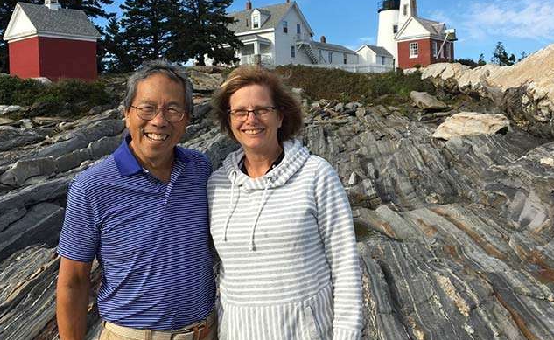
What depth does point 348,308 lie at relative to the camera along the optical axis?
2.93 meters

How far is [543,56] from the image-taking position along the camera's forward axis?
70.7 feet

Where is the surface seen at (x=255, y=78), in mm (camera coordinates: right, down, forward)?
(-147, -617, 3246)

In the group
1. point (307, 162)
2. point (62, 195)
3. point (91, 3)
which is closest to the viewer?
point (307, 162)

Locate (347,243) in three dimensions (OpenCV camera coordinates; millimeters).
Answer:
(426, 447, 2957)

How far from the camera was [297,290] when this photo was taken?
9.65 ft

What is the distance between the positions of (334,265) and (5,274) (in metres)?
5.71

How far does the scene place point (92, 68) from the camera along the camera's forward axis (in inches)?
1282

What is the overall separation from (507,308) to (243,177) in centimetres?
608

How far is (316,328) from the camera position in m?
2.95

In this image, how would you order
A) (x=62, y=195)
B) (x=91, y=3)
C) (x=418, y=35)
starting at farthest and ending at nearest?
(x=418, y=35)
(x=91, y=3)
(x=62, y=195)

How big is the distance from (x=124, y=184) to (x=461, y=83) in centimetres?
3041

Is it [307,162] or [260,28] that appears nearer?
[307,162]

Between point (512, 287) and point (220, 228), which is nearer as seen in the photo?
point (220, 228)

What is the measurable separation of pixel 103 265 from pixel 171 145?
2.97 feet

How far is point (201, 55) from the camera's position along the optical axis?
4095cm

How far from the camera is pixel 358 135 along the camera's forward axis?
23053 mm

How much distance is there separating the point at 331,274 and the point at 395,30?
206 ft

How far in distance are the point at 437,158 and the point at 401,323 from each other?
12.1 meters

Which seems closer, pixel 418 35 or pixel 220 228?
pixel 220 228

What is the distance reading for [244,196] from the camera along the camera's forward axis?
10.3 feet

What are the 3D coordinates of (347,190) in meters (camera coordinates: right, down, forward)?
(2.36, 0.68, 16.32)

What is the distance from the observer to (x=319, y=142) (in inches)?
884
